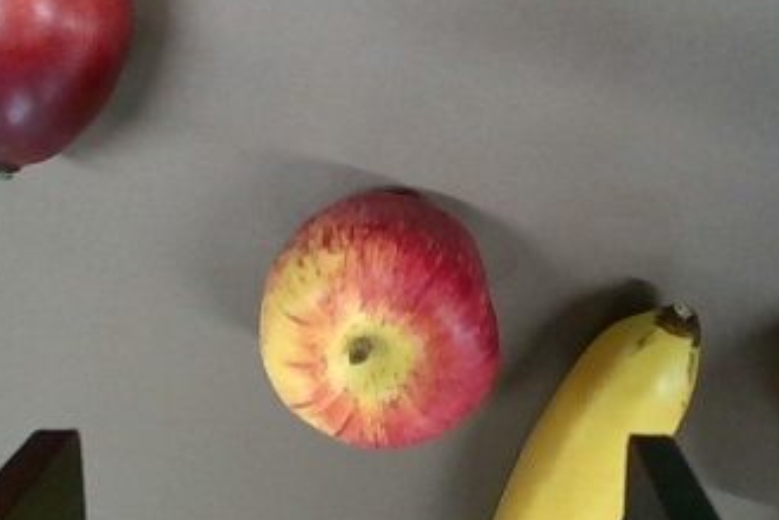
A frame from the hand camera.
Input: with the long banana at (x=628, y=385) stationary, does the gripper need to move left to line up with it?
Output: no
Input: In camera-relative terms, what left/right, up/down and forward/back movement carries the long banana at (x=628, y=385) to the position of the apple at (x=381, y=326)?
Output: left 77 millimeters, up 25 millimeters and back 30 millimeters
